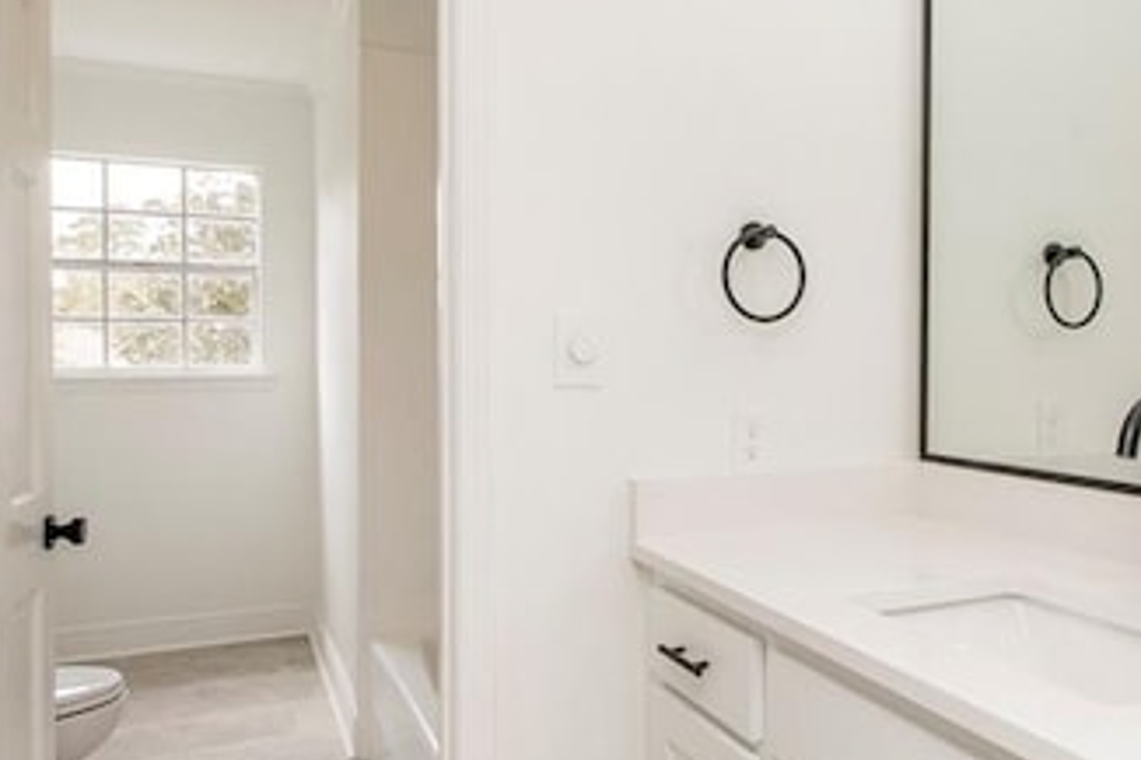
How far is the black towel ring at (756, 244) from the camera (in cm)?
172.3
